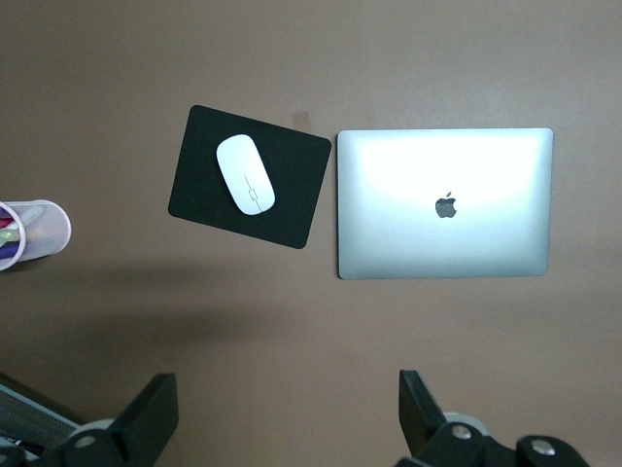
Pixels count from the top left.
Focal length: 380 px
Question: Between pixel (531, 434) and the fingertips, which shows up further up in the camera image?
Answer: the fingertips

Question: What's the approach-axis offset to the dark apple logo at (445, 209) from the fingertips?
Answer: 379 millimetres

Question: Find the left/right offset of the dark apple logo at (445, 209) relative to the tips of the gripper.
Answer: 197 millimetres right

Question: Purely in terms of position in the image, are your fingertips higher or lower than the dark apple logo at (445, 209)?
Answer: lower

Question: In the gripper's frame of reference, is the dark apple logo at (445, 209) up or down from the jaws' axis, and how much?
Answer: 69 millimetres up

